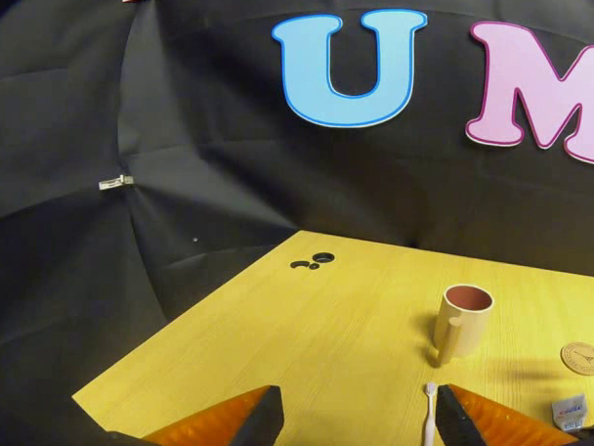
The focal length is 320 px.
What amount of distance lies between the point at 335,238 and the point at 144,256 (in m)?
0.52

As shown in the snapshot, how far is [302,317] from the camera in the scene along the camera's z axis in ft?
1.66

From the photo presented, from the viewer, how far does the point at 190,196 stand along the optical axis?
78.1 centimetres

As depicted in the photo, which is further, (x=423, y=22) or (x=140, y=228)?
(x=140, y=228)

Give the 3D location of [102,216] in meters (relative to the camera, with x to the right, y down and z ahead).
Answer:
(-0.467, -0.030, 0.639)

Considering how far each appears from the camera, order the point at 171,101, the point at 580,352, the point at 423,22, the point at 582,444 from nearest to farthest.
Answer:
the point at 582,444
the point at 580,352
the point at 423,22
the point at 171,101

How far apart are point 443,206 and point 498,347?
38.0 cm

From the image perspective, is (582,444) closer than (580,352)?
Yes

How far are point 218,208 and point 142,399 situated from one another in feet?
1.88

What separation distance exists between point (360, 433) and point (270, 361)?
0.17 metres

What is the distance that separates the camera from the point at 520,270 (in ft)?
1.96

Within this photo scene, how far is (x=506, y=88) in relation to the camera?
0.45 meters

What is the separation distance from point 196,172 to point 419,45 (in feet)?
2.02

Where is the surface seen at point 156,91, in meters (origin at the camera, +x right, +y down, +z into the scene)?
(-0.388, -0.395, 0.705)

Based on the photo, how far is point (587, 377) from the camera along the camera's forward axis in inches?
9.93

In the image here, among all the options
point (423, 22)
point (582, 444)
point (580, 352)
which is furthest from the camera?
point (423, 22)

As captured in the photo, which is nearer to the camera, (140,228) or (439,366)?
(439,366)

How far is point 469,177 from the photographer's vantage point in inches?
22.91

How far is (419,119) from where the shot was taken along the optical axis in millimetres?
572

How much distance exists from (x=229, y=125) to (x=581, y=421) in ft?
3.07

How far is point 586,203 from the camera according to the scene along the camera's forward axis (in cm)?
46.0

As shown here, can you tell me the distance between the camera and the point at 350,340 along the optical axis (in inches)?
17.21

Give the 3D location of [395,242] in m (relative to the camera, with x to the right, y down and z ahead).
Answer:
(0.242, 0.052, 0.745)
